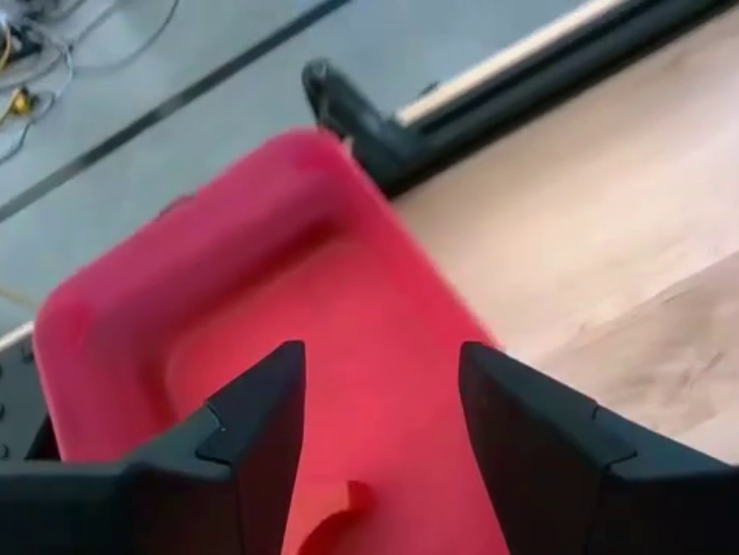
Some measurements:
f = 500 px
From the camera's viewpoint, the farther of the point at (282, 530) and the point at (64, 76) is the point at (64, 76).
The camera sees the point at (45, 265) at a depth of 144 centimeters.
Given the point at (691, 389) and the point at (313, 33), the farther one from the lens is the point at (313, 33).
